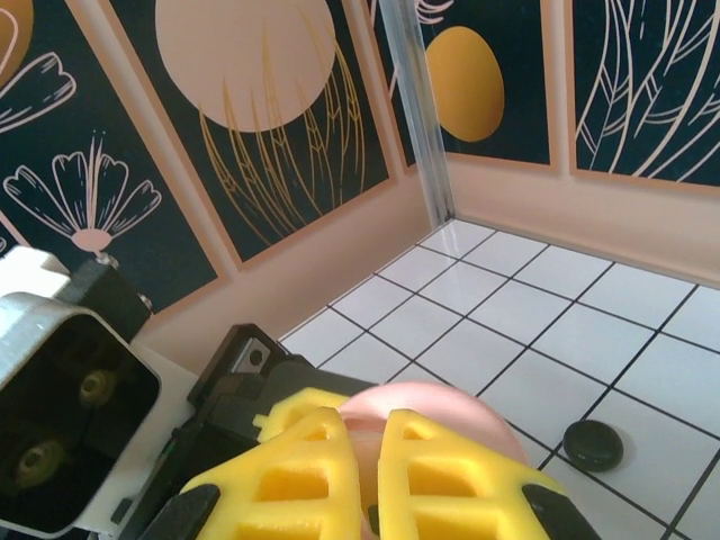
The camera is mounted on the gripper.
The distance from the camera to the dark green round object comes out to 40 cm.
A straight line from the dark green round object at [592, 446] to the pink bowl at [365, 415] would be 38 cm long.
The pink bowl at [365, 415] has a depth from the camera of 10 cm.
